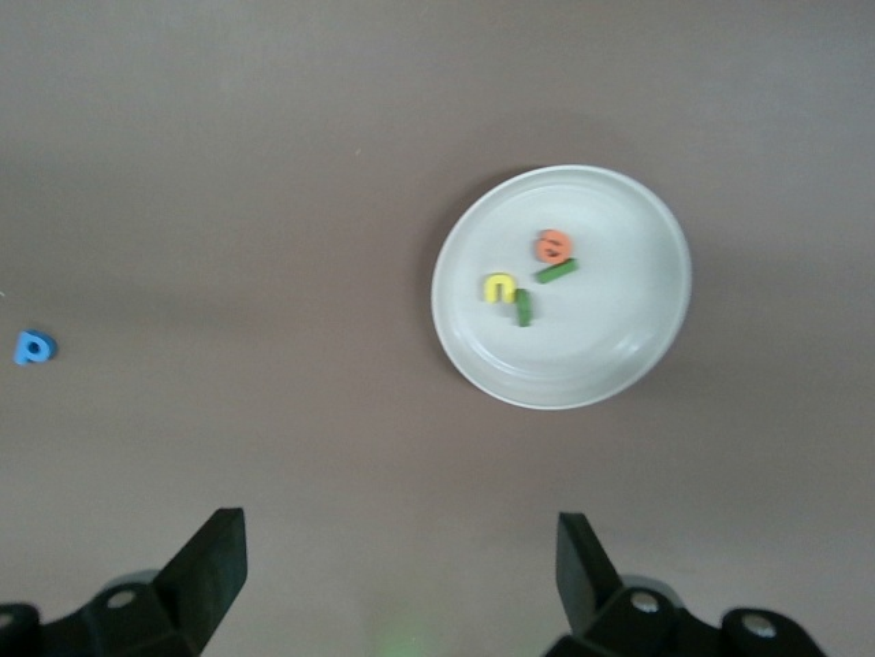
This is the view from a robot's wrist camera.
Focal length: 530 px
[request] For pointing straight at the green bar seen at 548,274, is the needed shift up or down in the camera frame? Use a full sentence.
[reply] Go up to aim at the green bar seen at 548,274.
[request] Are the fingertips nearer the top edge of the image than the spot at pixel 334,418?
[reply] No.
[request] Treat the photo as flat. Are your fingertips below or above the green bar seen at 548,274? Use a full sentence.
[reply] In the photo, the fingertips are below the green bar seen at 548,274.
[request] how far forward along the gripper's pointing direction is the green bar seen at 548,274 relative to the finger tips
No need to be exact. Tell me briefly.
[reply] That'd be 27cm.
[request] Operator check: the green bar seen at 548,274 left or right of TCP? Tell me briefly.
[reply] Confirmed: right.
